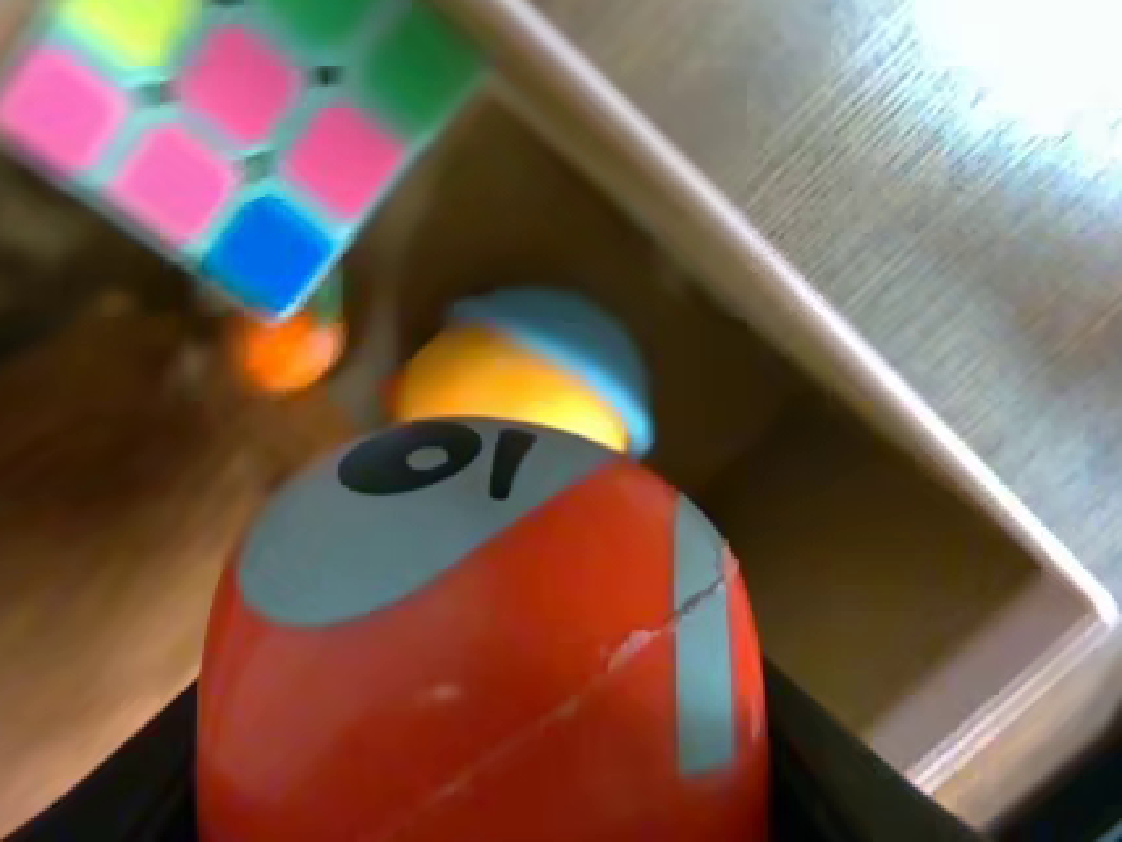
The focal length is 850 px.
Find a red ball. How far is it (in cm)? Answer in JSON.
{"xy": [481, 680], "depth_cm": 6.2}
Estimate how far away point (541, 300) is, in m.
0.18
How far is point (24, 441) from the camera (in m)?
0.14
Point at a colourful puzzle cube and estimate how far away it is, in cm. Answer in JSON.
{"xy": [237, 80], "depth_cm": 13.0}
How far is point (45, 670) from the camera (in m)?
0.14
